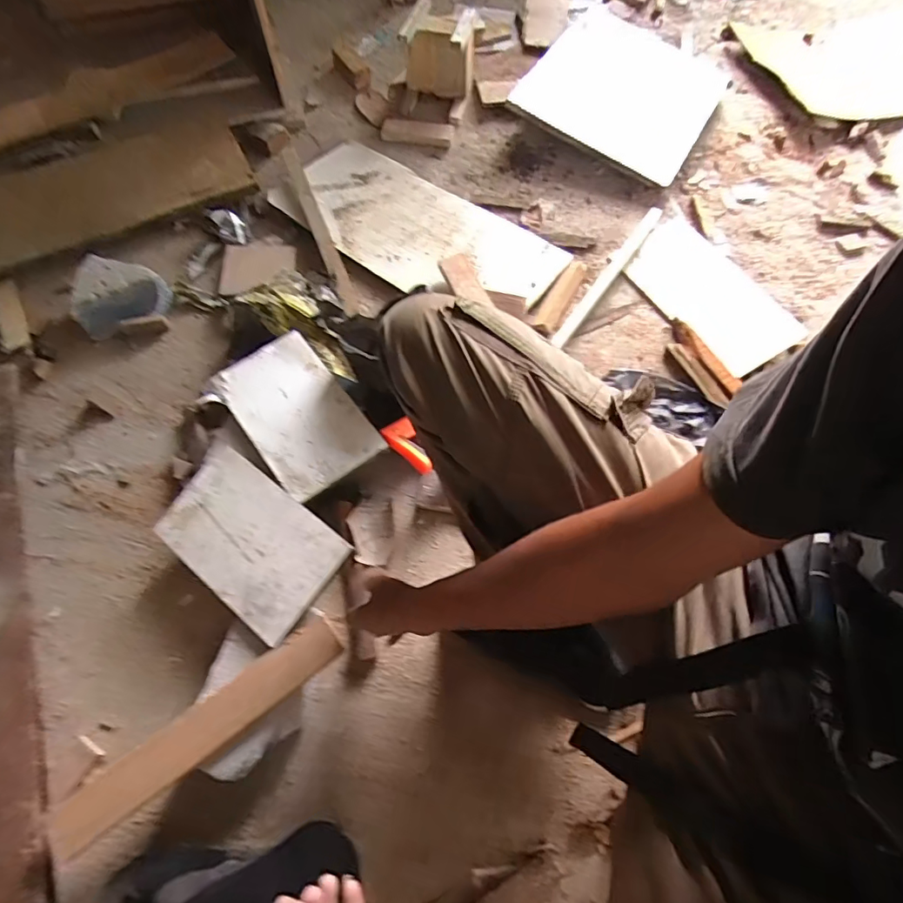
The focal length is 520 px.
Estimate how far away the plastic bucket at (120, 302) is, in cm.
88.9
